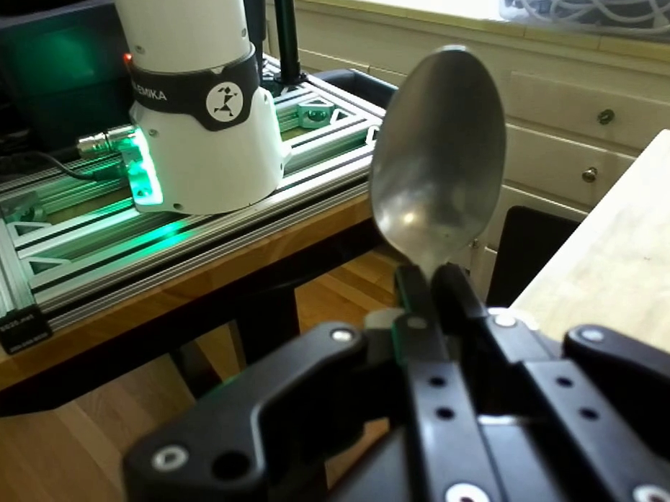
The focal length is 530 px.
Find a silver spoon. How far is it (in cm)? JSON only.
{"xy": [440, 146], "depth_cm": 16.5}
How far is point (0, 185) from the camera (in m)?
0.604
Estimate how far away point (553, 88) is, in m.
1.131
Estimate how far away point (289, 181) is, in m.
0.582
